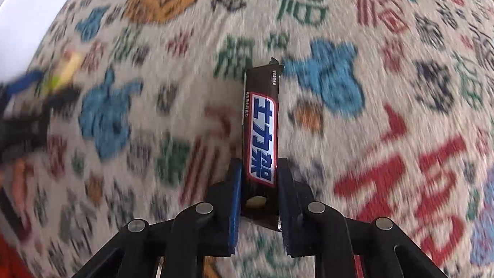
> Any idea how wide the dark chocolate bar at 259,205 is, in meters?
I'd say 0.018 meters.
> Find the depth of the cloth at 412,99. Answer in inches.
The camera is 5.3 inches from the cloth at 412,99.
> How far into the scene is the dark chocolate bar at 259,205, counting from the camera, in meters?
0.103 meters from the camera.
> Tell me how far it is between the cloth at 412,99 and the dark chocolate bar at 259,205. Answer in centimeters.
About 12.9 centimeters, straight-line.
